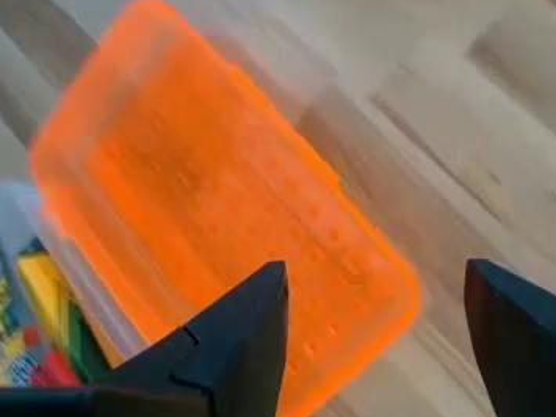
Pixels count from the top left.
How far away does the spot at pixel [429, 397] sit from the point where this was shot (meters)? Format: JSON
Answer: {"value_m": 0.248}
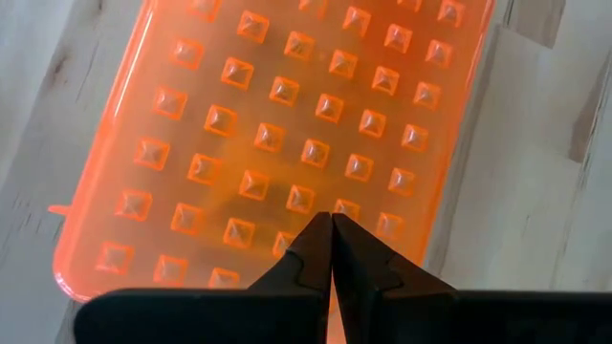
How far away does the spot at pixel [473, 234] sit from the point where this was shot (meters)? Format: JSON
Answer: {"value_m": 0.172}
